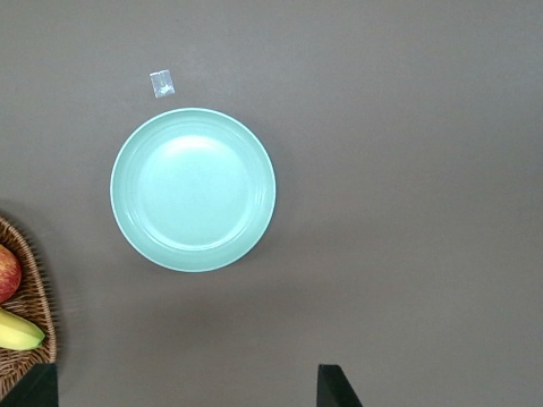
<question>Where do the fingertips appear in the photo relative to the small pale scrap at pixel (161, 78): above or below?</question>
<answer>In the photo, the fingertips are below the small pale scrap at pixel (161, 78).</answer>
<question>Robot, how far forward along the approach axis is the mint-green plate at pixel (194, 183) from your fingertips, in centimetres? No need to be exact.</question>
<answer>Only counting the approach direction, the mint-green plate at pixel (194, 183) is forward of the fingertip plane by 39 cm.</answer>
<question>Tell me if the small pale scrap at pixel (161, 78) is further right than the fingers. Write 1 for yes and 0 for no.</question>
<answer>0</answer>
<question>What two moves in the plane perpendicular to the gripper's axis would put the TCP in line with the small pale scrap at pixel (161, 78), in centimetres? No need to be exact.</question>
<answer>Aligning the claw with the small pale scrap at pixel (161, 78) in gripper coordinates takes 6 cm left and 19 cm up.</answer>
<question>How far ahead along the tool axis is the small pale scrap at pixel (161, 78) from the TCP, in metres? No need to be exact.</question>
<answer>The axial distance from the jaws to the small pale scrap at pixel (161, 78) is 0.39 m.</answer>
